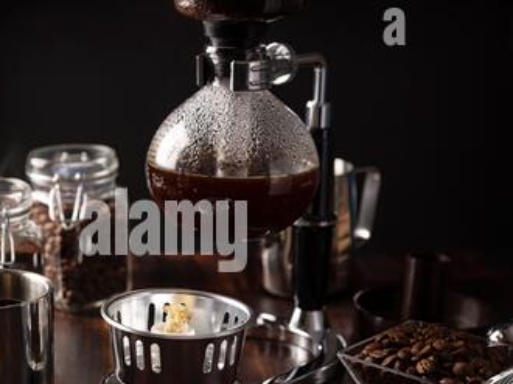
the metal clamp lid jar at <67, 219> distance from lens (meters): 1.28
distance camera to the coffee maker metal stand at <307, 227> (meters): 1.19
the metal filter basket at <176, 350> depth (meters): 1.02
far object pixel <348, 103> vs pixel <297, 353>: pixel <348, 103>
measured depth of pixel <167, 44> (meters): 1.60
